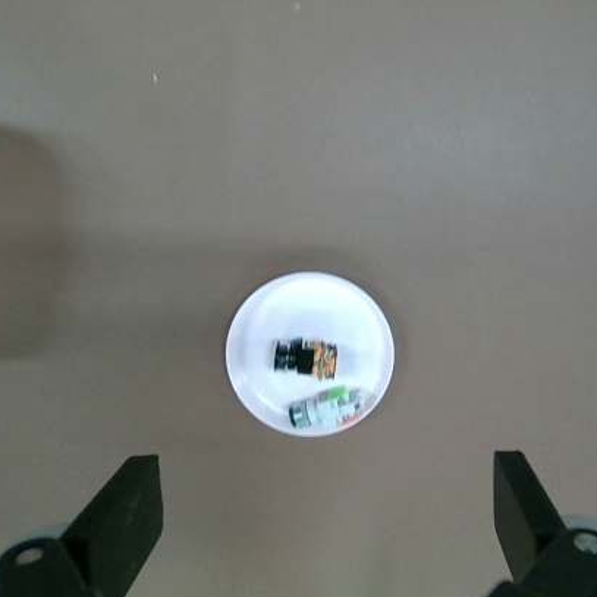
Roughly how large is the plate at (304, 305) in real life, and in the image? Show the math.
Actual size: about 18.4 cm
Edge pixels: (226, 354), (393, 354)
Size in the image = 393 - 226 = 167 px
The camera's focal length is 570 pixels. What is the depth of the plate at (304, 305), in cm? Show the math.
Depth = focal length * actual size / size in the image = 570 * 18.4 / 167 = 62.8 cm
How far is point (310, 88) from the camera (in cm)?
60.3
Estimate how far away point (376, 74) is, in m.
0.604
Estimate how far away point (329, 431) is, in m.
0.627
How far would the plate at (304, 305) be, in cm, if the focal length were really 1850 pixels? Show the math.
Depth = focal length * actual size / size in the image = 1850 * 18.4 / 167 = 203.8 cm
